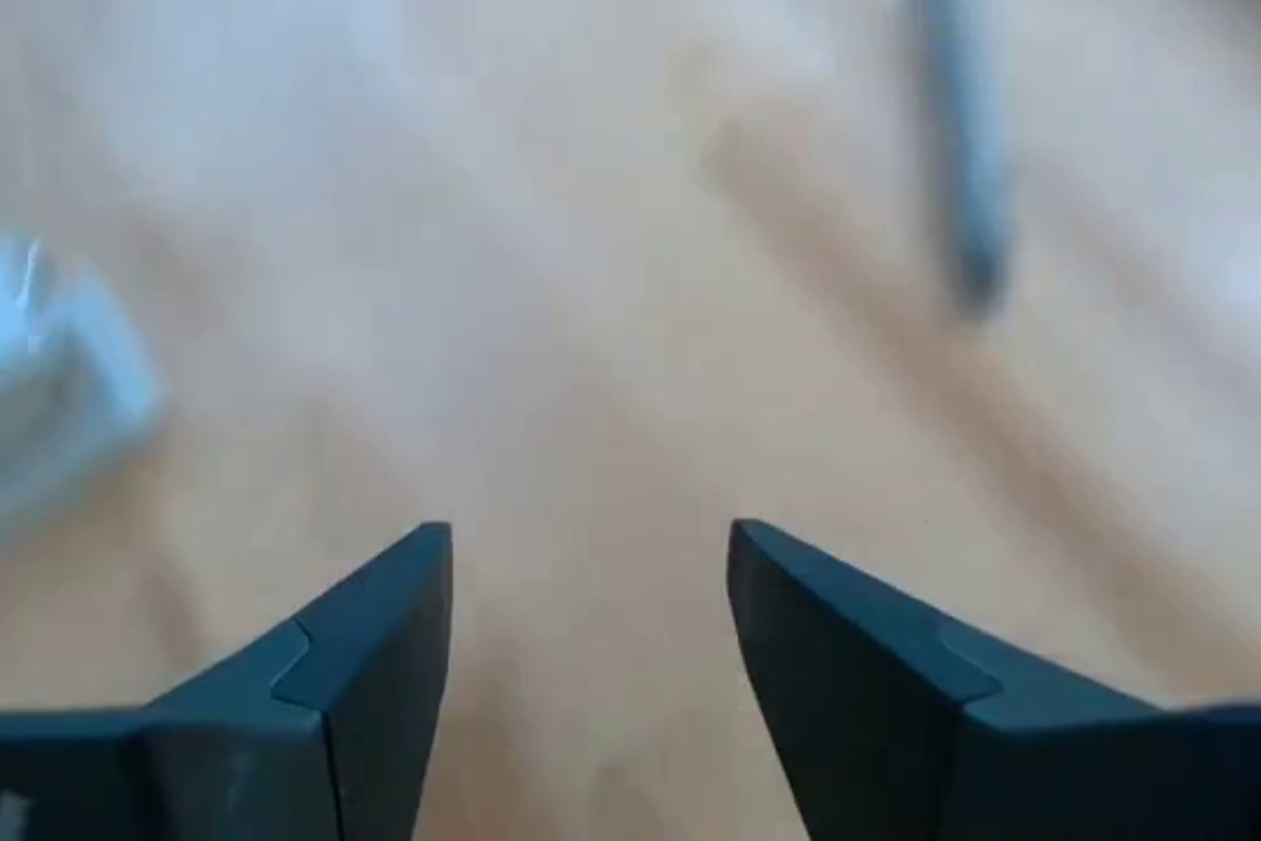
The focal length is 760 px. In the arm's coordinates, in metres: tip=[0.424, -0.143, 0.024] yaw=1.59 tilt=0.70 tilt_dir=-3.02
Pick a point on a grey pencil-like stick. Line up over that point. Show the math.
Grey pencil-like stick: pixel (977, 199)
Spot straight below the gripper: (599, 581)
Offset right in the image ≈ 0.082 m
Offset up in the image ≈ 0.078 m
Image right, in the arm's axes = (cos(yaw), sin(yaw)) = (cos(1.59), sin(1.59)) = (-0.019, 1.000)
Image up, in the arm's axes = (-sin(yaw), cos(yaw)) = (-1.000, -0.019)
Move = offset right × image right + offset up × image up = 0.082 × (-0.019, 1.000) + 0.078 × (-1.000, -0.019) = (-0.080, 0.081) m
Target = tip + move = (0.424, -0.143) + (-0.080, 0.081) = (0.344, -0.062) m
Distance to move = √((-0.080)² + 0.081²) = 0.114 m
Lined up already (within 0.02 m)? 0.114 ≥ 0.02, so no
